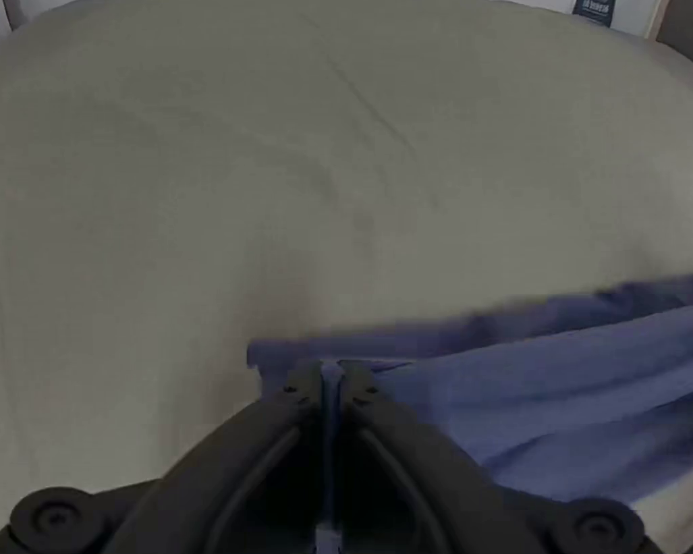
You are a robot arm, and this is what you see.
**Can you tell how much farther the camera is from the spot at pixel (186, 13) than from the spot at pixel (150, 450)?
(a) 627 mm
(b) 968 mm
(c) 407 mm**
c

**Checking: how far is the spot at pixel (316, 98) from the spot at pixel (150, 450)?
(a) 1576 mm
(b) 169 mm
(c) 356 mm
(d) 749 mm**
c

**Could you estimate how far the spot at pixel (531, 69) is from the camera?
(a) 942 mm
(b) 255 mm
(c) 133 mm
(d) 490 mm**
d

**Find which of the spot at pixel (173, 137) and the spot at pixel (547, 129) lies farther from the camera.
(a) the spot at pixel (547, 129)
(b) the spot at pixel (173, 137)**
a

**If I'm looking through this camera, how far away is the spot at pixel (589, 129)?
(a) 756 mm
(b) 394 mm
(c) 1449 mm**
b

